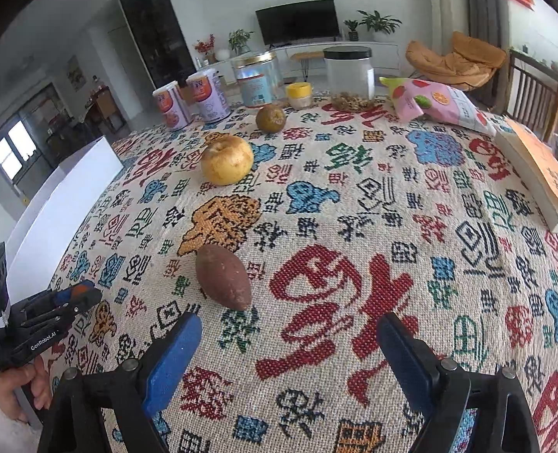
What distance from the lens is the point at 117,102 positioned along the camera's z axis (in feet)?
10.375

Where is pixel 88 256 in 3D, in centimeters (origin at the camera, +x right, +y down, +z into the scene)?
(-31.3, 4.0, 29.6)

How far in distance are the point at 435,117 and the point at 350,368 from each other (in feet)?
1.274

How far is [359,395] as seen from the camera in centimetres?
12.4

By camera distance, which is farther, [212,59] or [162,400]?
[212,59]

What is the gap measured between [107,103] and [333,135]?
4.609 meters

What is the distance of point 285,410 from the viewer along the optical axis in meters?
0.128

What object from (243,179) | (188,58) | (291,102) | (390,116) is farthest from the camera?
(188,58)

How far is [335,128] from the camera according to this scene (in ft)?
1.141

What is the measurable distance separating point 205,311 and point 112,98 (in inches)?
187.00

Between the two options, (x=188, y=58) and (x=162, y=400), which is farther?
(x=188, y=58)

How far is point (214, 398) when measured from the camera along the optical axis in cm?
14.1

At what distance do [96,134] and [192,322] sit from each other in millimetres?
4797

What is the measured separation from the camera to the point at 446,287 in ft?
0.511

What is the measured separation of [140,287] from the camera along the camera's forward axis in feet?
0.749

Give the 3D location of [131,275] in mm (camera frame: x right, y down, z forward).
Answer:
(-179, 54, 244)

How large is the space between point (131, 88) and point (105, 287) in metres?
4.787

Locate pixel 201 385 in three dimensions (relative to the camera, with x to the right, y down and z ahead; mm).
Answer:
(-62, 123, 149)

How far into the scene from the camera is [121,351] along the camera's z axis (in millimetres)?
180

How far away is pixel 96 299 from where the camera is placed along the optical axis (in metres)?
0.200

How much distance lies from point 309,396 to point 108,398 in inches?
5.08

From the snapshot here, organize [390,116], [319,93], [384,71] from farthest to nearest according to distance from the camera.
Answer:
[384,71], [319,93], [390,116]

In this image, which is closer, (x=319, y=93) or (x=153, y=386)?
(x=153, y=386)
